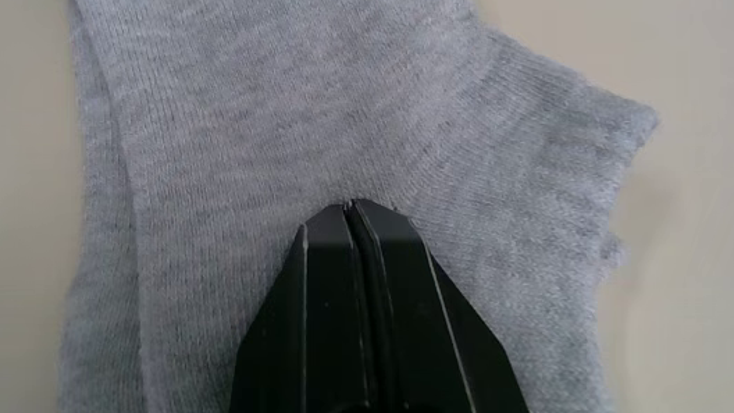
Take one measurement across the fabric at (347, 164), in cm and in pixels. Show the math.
True size ≈ 9.5 cm
Endpoints: (86, 165), (627, 163)
Size in the image = √((627 − 86)² + (165 − 163)²) = 541 px
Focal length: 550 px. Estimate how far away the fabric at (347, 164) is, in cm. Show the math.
Depth = focal length × true size ÷ size in the image = 550 × 9.5 ÷ 541 = 9.7 cm
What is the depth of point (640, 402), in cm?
8.0
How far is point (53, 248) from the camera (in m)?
0.09
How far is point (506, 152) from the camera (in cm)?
9.8
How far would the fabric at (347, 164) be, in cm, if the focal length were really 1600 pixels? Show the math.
Depth = focal length × true size ÷ size in the image = 1600 × 9.5 ÷ 541 = 28.1 cm
